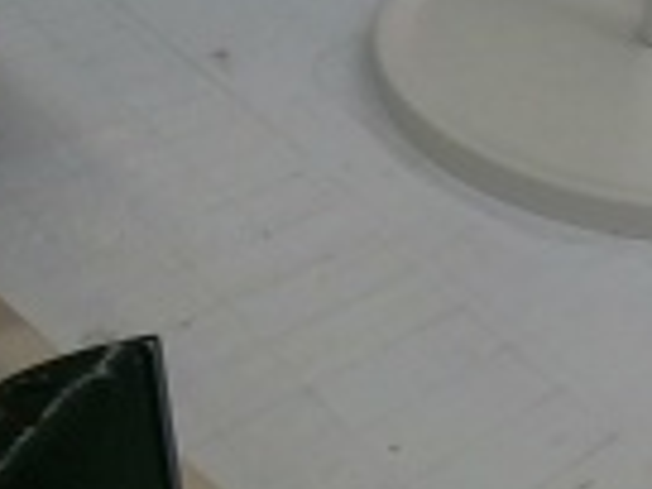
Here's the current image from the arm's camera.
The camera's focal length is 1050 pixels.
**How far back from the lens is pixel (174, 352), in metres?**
0.271 metres

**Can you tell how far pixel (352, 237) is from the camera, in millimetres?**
303 millimetres

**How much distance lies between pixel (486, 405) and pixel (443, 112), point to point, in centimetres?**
11.6 centimetres

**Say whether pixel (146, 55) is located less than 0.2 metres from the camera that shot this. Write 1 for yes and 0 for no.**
0

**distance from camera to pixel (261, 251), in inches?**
11.8 inches

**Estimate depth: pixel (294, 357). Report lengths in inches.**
10.5 inches

